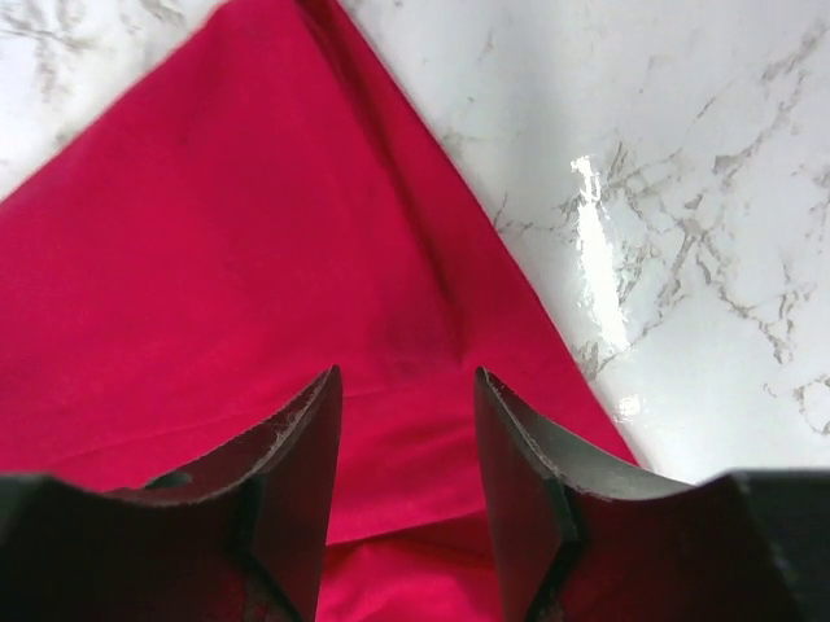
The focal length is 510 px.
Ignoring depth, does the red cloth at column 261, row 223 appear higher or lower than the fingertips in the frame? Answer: Higher
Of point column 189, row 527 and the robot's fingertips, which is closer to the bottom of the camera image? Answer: Point column 189, row 527
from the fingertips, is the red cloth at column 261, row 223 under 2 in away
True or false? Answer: False
